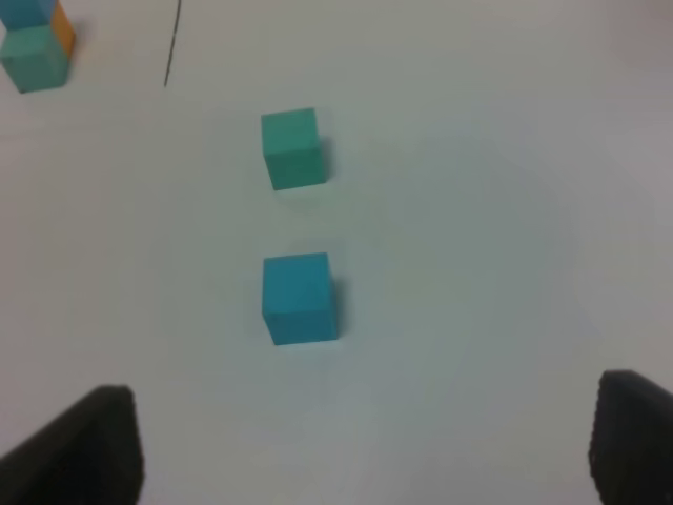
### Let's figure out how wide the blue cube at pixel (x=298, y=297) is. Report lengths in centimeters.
4.1 centimeters.

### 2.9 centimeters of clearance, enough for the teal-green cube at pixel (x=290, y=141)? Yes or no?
No.

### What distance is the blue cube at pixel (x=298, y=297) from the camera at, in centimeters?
37.0 centimeters.

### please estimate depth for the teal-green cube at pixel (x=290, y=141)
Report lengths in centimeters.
45.8 centimeters.

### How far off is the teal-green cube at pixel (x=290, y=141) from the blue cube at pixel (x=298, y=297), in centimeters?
13.9 centimeters.

